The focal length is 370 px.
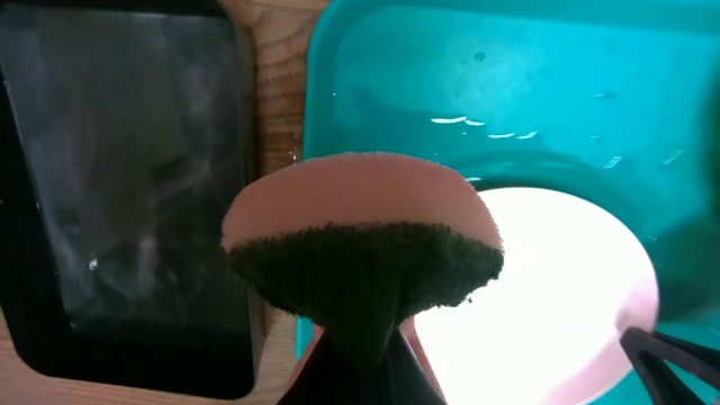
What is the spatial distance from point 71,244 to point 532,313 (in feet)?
1.159

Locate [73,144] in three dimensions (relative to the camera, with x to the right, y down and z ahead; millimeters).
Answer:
(-202, -41, 254)

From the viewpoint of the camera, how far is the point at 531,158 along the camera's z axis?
22.6 centimetres

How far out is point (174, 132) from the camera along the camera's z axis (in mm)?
243

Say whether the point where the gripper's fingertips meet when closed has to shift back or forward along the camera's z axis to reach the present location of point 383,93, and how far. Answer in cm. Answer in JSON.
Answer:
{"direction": "forward", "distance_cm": 12.7}

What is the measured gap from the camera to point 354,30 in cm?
21.2

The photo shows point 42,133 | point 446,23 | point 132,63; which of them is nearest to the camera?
point 446,23

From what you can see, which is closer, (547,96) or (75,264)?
(547,96)

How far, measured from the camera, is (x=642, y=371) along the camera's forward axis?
0.764ft

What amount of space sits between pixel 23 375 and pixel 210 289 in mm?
230

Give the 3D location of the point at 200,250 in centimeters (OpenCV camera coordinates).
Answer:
(-12.0, 3.5, 27.2)

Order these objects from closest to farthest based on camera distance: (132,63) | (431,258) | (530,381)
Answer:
1. (431,258)
2. (132,63)
3. (530,381)

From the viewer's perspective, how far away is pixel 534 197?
231 mm

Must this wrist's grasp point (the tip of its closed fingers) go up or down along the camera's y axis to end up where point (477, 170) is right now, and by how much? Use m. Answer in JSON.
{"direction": "up", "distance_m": 0.055}

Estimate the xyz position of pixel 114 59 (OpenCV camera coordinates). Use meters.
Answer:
(-0.158, -0.092, 0.230)

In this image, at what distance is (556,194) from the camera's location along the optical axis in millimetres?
229

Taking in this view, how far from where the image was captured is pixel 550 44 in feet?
0.669

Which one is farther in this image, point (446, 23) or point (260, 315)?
point (260, 315)

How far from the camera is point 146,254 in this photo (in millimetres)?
278

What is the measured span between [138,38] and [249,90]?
0.247 feet

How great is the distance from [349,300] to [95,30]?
26.0 cm

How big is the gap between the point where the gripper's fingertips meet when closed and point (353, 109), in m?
0.161

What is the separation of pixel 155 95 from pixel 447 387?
0.990 feet

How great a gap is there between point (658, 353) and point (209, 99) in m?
0.323

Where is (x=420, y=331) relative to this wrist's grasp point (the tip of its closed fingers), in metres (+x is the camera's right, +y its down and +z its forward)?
(0.045, 0.062, 0.178)

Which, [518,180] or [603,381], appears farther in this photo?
[603,381]

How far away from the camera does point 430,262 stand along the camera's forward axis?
69 millimetres
